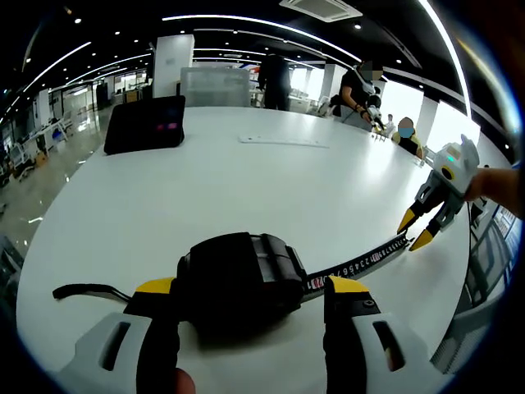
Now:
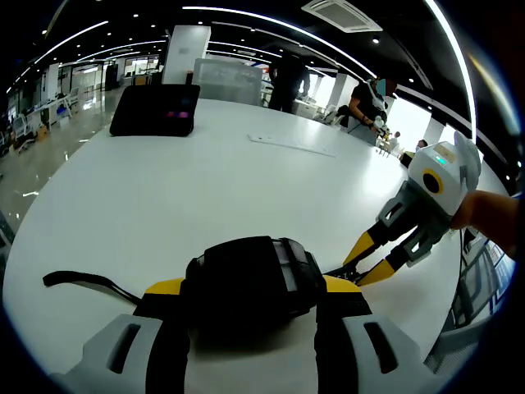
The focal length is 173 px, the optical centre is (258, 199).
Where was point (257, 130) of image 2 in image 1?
[249, 131]
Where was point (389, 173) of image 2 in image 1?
[386, 156]
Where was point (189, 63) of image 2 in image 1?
[177, 73]
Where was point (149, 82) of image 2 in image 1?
[141, 96]
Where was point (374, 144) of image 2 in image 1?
[370, 130]
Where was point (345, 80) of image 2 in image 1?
[334, 69]
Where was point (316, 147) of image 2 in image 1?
[310, 140]
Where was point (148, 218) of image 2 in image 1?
[145, 230]
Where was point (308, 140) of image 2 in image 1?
[301, 135]
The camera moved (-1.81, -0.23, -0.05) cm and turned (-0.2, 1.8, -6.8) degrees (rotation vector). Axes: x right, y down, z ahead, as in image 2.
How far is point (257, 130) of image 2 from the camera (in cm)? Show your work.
In image 1: (249, 131)
Lens distortion: small
Without the rotation = (249, 131) rotated by (0.2, -1.8, 6.8) degrees = (252, 129)
Disparity in x = 252 - 257 = -5 px, too small to triangulate
Depth by eye ≈ 53.9 cm
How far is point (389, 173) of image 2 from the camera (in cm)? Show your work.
In image 1: (386, 156)
Lens distortion: too large to triangulate
Depth by eye ≈ 69.6 cm
